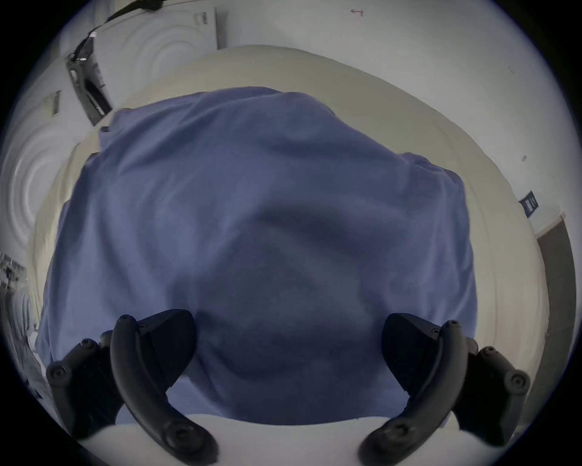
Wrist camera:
Quick one: depth of the point at [389, 102]? No need to be exact. 21 centimeters
Is the point at [350, 218] nearer to the point the photo was taken from than the point at [186, 317]? No
What's the depth to the point at [262, 239]? No need to be exact. 9 centimeters
